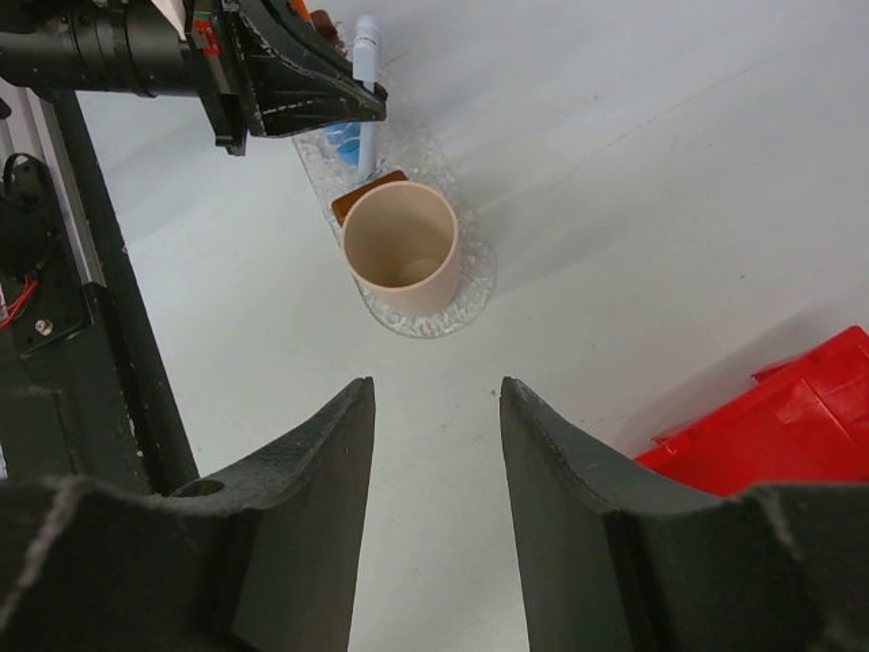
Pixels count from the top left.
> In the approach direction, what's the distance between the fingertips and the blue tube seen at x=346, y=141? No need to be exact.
12 in
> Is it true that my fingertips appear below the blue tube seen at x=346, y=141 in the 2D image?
Yes
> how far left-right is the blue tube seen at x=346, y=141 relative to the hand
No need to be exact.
Left 3 in
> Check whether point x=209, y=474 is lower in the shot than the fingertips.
Yes
